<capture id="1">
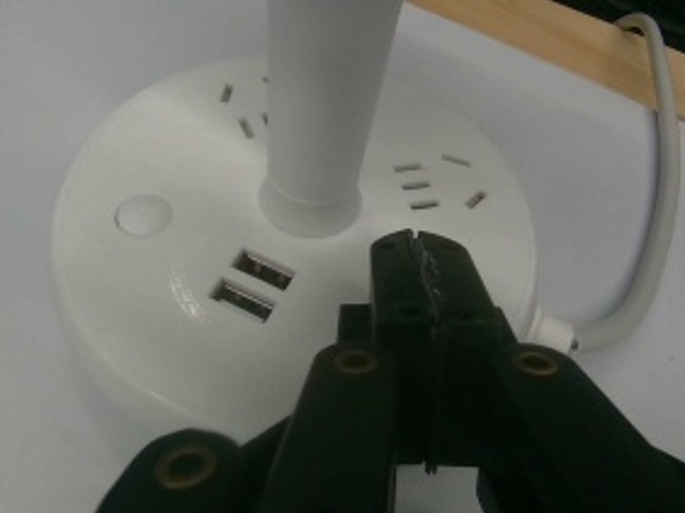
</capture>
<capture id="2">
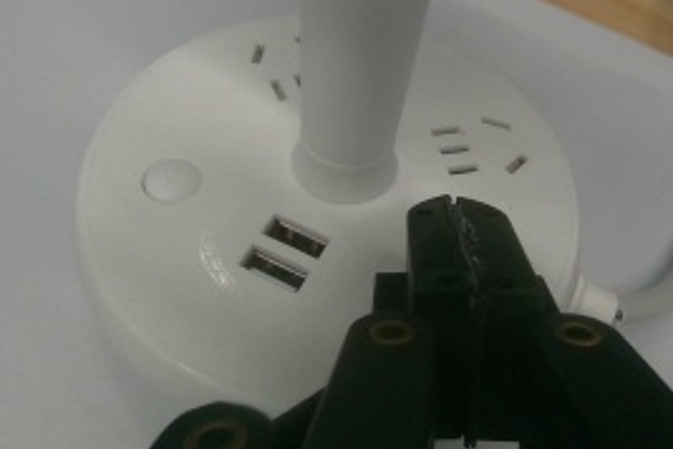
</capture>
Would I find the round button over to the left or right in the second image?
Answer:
left
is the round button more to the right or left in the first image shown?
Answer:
left
